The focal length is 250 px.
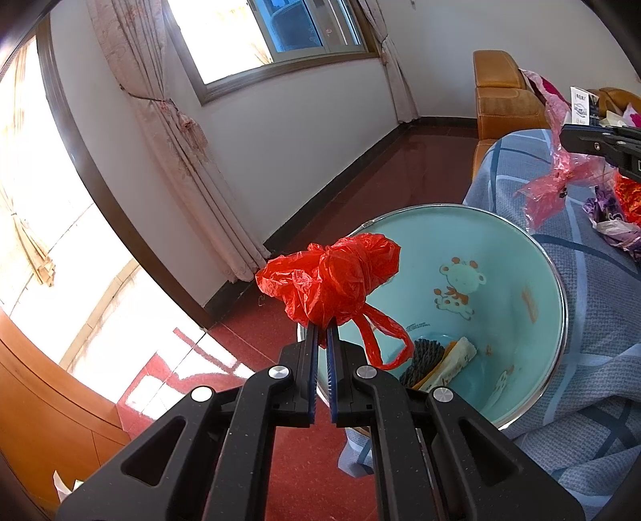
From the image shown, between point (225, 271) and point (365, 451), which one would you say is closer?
point (365, 451)

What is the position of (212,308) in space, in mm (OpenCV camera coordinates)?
(-507, 212, 1066)

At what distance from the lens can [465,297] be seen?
0.286 m

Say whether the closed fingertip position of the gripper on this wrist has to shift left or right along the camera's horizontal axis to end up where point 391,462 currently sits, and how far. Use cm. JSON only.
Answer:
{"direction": "right", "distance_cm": 1.6}

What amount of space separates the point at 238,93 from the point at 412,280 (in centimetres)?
112.9

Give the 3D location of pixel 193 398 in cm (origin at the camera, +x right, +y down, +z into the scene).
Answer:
(-3.8, 4.0, 5.9)

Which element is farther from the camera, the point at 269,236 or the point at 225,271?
the point at 269,236

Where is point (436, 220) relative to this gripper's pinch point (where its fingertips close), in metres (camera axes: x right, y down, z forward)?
(0.122, -0.080, 0.107)

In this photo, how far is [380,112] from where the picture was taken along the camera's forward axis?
6.044ft

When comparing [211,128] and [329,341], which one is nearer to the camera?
[329,341]

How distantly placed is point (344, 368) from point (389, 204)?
1416 millimetres

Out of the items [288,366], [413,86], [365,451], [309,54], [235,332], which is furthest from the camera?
[413,86]

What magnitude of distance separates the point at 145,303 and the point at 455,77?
3.342 meters

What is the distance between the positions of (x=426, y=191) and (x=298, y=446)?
1.460 m

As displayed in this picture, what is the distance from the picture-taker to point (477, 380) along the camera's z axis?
25.7 cm

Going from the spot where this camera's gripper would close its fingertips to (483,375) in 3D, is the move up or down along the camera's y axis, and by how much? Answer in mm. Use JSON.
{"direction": "down", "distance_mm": 115}

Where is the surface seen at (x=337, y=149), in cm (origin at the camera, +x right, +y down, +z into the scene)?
(11.2, -76.8, 154.3)

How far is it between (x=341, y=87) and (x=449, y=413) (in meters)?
1.877

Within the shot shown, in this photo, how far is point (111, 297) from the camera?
1841 millimetres

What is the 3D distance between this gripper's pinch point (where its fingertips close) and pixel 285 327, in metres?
0.891

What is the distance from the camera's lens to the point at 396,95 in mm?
1924

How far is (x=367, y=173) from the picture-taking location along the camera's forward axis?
176.2 cm

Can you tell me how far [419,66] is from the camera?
169.4 cm

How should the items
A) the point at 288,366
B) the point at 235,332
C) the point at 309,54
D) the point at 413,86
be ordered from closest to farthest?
the point at 288,366, the point at 235,332, the point at 309,54, the point at 413,86

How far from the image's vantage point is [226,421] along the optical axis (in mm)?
61

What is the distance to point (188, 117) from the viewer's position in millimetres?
666

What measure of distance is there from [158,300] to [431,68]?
121.56 inches
